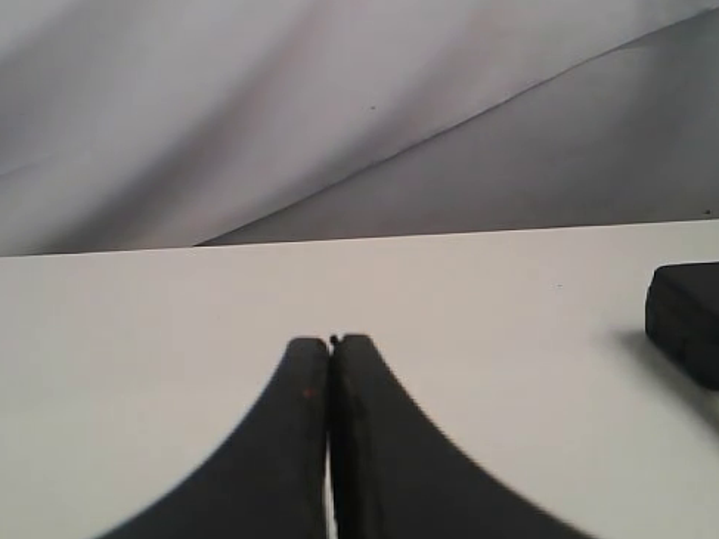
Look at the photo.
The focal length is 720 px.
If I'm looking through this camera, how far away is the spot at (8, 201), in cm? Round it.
93 cm
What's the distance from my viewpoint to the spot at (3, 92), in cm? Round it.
86 cm
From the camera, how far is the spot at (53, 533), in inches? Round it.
15 in
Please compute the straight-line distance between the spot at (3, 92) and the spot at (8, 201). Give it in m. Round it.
0.15 m
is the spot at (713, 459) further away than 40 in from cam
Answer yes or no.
no
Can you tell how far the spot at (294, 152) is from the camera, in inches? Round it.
39 in
